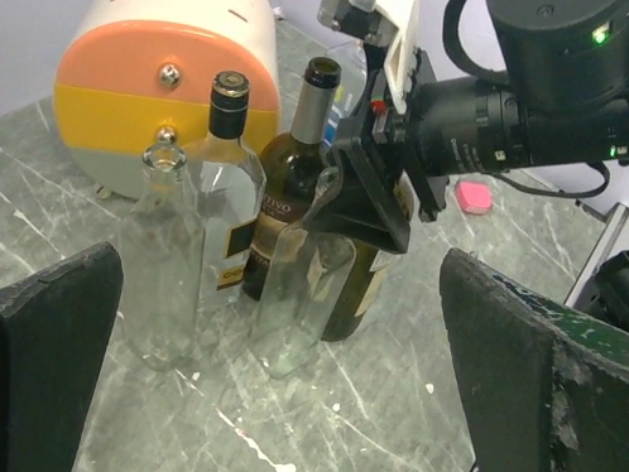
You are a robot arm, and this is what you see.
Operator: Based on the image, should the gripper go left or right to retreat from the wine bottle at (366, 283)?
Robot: left
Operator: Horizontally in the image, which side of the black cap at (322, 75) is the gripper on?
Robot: left
